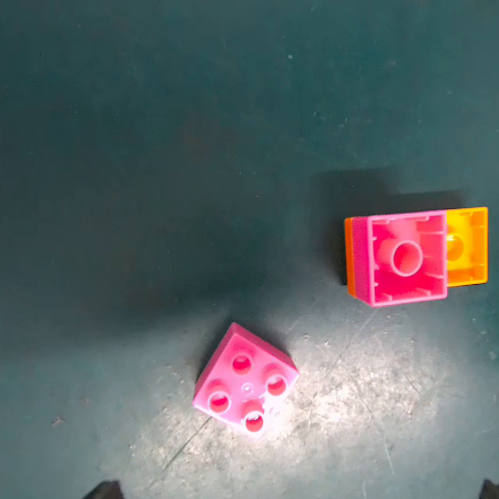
> Jaw opening for the magenta brick at 248,378?
about 1.3 in
> Camera-to-magenta brick at 248,378 range?
about 5.8 in
